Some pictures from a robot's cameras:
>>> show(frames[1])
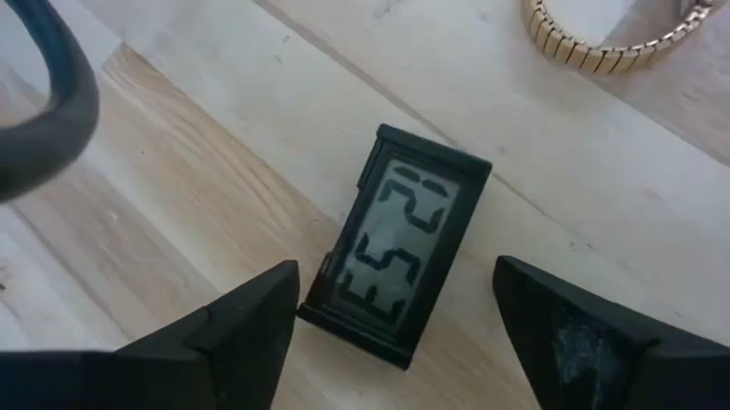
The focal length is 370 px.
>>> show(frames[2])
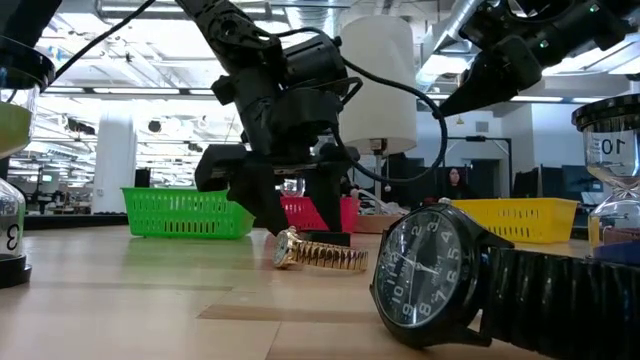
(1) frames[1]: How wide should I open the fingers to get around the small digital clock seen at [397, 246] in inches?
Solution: 1.3
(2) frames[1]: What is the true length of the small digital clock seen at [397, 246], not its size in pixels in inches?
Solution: 2.5
